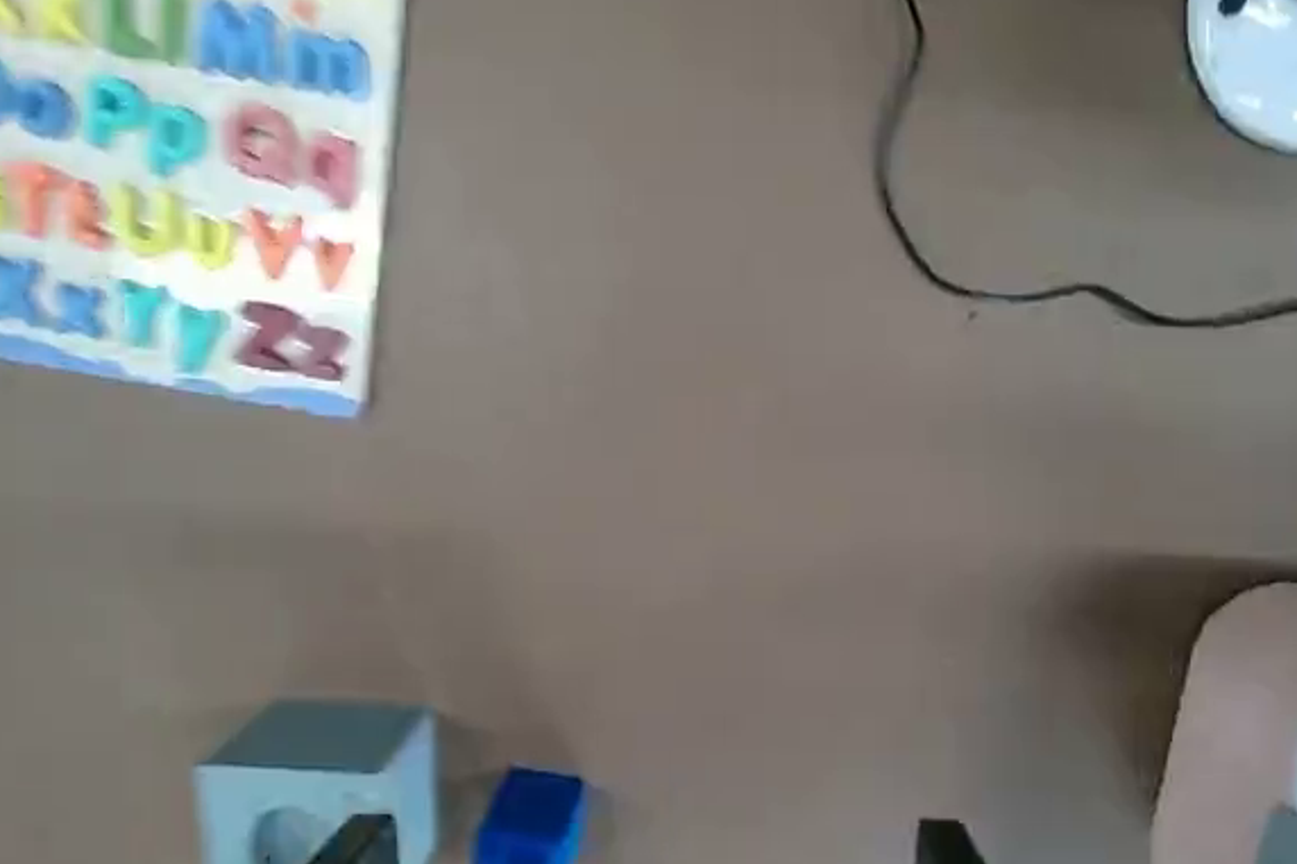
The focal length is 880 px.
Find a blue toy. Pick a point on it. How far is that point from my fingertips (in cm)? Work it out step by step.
Where the fingertips would meet: at (662, 831), depth ≈ 15.6 cm
Blue toy: at (524, 844), depth ≈ 44.4 cm
Forward = object depth - fingertip depth = 44.4 - 15.6 = 28.8 cm
Right of the fingertips ≈ -8.5 cm
Down from the fingertips ≈ 10.1 cm
Distance = √(forward² + right² + down²) = √(28.8² + (-8.5)² + 10.1²) = 31.7 cm
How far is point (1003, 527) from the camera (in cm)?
47.6
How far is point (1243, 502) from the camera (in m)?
0.47
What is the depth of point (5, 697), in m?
0.50
